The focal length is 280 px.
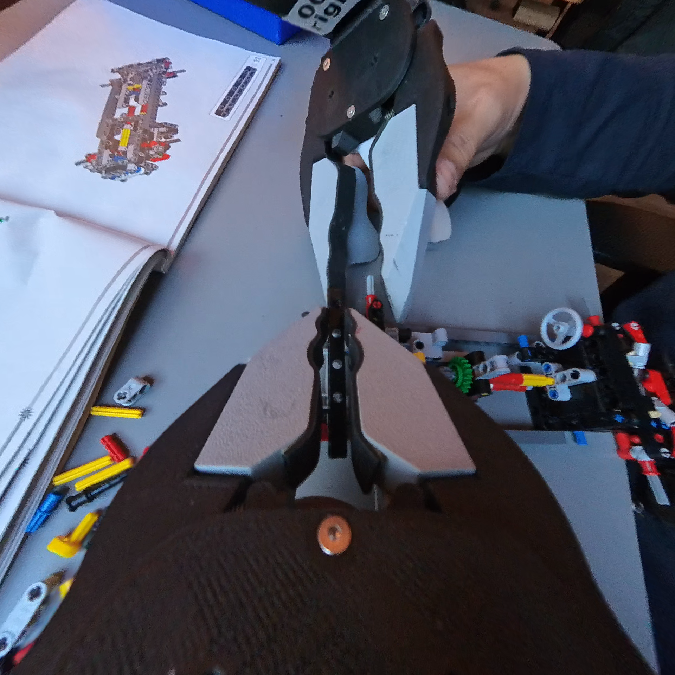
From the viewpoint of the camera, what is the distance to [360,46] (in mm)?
148

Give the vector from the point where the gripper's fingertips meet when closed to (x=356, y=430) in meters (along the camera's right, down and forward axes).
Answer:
(0.005, 0.039, -0.080)

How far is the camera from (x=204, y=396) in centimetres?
8.3

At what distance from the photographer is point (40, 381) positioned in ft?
0.45

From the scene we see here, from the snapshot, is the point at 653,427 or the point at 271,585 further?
the point at 653,427

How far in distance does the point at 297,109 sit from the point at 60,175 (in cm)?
20.0

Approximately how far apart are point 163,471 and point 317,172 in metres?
0.18

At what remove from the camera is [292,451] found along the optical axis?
0.224 ft

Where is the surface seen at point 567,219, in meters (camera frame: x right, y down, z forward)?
(0.217, -0.111, 0.268)

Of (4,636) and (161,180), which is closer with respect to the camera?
(4,636)

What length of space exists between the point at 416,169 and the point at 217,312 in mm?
138

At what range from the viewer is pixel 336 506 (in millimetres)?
148

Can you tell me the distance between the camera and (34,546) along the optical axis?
12.5 centimetres

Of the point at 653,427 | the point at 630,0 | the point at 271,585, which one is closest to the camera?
the point at 271,585

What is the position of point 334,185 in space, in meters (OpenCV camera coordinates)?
(-0.002, -0.090, 0.168)

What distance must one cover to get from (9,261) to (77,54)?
0.23 m

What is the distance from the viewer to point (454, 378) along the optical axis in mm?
159

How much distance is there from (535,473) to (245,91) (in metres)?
0.35

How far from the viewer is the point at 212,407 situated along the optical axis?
80mm

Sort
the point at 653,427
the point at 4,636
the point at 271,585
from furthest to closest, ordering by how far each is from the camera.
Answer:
the point at 653,427
the point at 4,636
the point at 271,585

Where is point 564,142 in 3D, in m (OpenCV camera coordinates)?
(0.177, -0.152, 0.221)

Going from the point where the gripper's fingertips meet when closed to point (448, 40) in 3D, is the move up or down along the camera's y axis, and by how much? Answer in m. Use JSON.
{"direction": "up", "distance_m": 0.373}

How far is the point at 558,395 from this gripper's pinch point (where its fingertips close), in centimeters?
13.7

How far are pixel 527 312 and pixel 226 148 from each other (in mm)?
273

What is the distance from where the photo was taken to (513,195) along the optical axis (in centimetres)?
26.9

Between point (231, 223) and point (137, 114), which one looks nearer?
point (231, 223)

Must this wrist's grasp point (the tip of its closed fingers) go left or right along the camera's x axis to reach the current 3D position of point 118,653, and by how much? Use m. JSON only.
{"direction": "left", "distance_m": 0.029}
